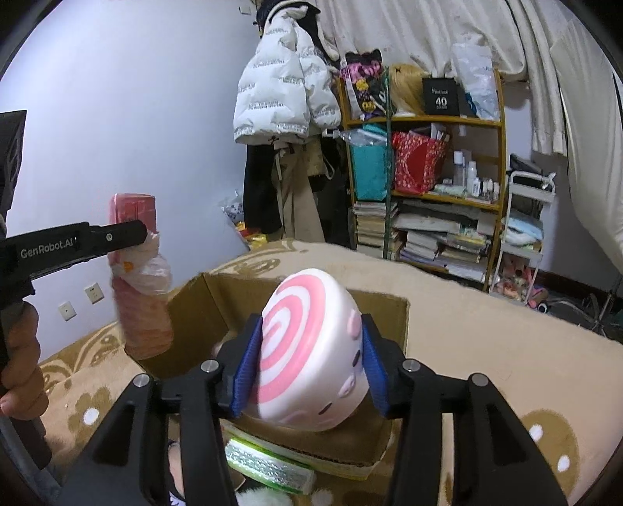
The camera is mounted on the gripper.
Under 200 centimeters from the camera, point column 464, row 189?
Yes
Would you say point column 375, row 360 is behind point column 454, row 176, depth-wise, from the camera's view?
No
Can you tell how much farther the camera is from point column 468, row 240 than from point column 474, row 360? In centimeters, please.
Roughly 61.0 centimeters farther from the camera.
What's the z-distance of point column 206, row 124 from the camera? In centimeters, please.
Roughly 104.0 centimeters from the viewpoint.
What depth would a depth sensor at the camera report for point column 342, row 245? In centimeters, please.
Point column 342, row 245 sits about 127.7 centimeters away.
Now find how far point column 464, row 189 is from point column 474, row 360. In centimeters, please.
They're about 81.4 centimeters apart.
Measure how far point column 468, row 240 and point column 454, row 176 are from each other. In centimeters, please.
Around 27.3 centimeters, point to point.
